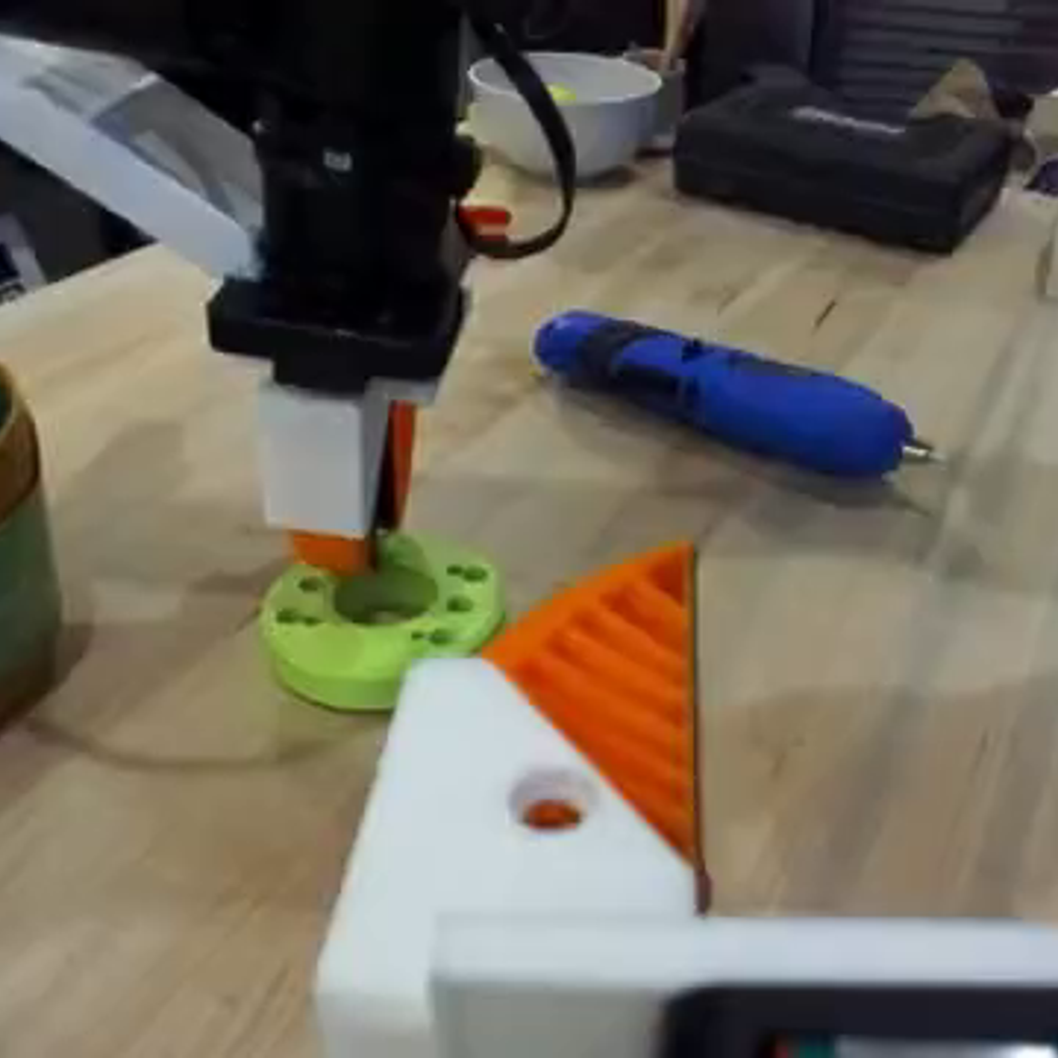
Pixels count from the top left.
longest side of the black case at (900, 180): 25 cm.
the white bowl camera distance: 82 cm.
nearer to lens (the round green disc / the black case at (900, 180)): The round green disc.
